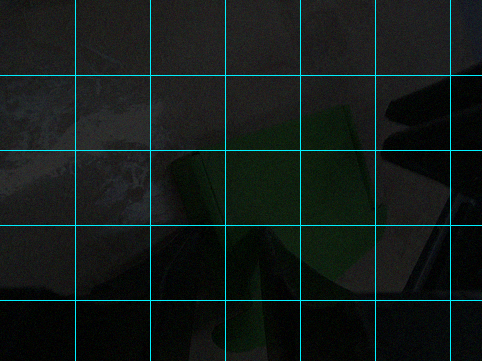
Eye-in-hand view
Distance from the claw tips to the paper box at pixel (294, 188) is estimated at 0.05 m.
